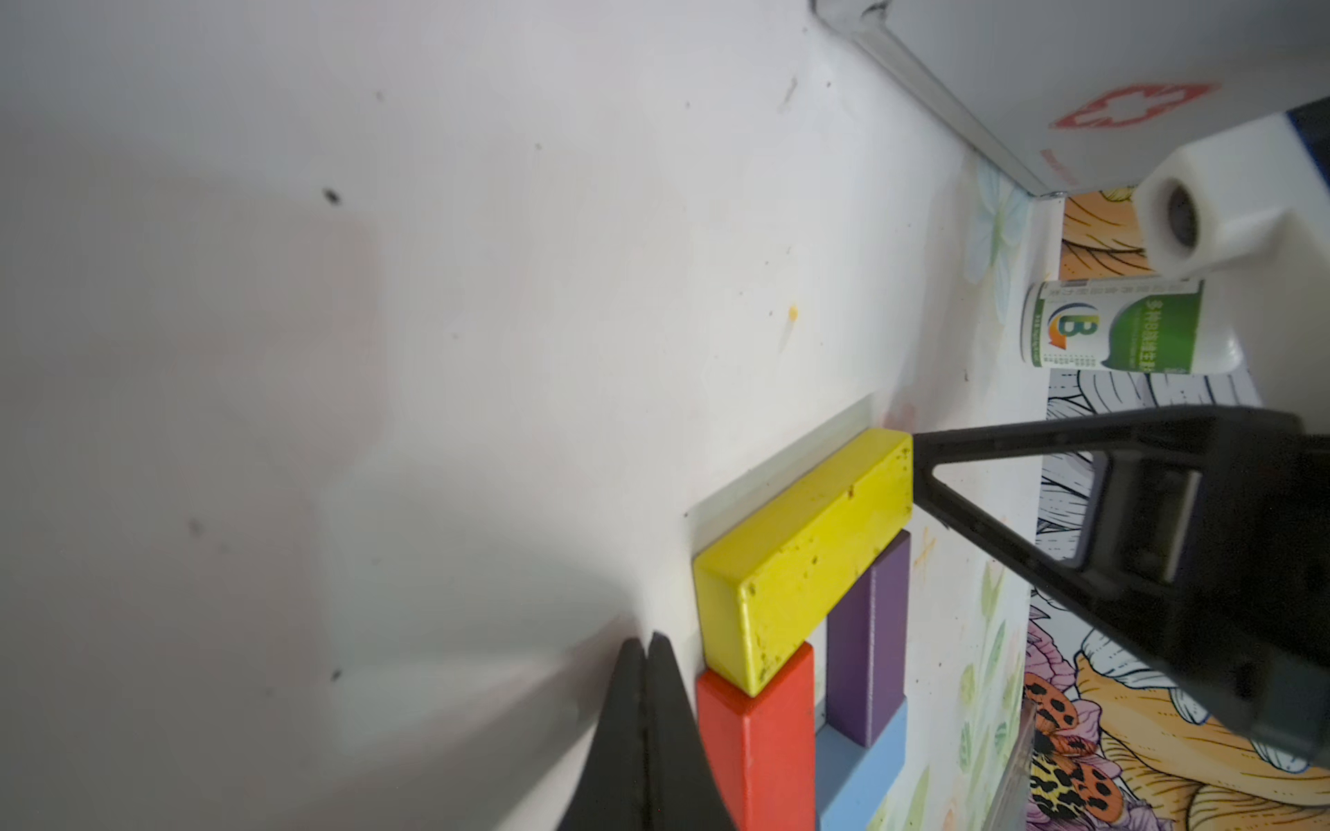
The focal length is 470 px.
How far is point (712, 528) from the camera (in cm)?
11.4
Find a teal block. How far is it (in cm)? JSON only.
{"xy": [856, 771], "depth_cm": 14.9}
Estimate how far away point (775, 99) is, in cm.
11.3
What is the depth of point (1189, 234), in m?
0.146
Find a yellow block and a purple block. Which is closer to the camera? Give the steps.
Yellow block: pixel (773, 575), depth ≈ 10.4 cm
Purple block: pixel (866, 621), depth ≈ 14.4 cm
Depths: 10.4 < 14.4
Closer to the camera: yellow block
